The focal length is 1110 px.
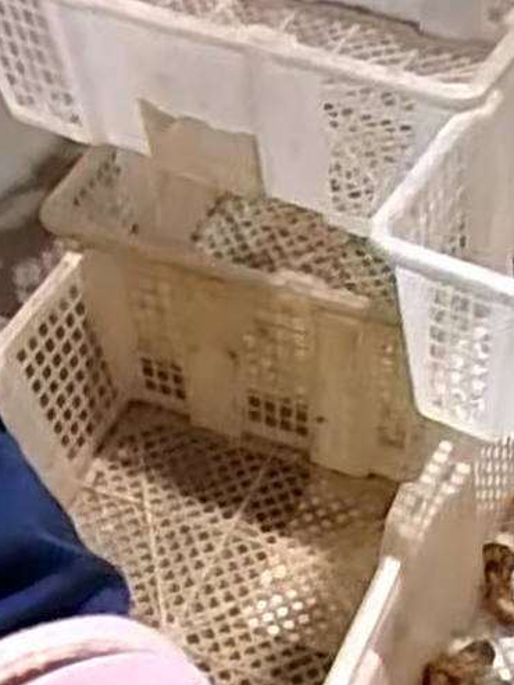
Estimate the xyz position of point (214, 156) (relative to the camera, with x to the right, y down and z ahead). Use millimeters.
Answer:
(-33, -149, 925)

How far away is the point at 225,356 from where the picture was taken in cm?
92.9

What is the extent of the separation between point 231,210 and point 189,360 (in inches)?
10.33

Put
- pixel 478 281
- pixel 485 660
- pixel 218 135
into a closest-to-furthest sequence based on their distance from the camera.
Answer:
pixel 478 281, pixel 485 660, pixel 218 135

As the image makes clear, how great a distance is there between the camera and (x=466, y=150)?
2.333 feet

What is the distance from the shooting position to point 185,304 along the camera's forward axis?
36.47 inches

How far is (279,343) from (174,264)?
0.104m

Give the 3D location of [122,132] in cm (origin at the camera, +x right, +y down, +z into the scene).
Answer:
(-11.1, -17.3, 96.5)

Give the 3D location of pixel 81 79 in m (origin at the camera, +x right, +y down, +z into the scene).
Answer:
(-0.142, -0.212, 0.949)

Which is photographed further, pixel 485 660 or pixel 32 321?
pixel 32 321

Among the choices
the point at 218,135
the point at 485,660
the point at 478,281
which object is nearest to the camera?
the point at 478,281

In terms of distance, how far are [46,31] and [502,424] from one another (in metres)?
0.486

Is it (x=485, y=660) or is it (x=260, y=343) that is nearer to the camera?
(x=485, y=660)

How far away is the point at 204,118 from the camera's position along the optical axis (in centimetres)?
89.8

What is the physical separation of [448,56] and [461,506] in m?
0.467

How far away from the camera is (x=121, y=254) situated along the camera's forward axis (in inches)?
36.38

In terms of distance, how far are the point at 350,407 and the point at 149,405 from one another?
0.204 m

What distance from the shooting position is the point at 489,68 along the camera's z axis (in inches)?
30.15

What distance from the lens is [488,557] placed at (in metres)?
0.851

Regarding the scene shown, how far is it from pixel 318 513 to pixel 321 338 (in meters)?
0.154

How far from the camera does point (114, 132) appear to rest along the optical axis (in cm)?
97.6

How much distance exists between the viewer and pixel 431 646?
0.824 metres
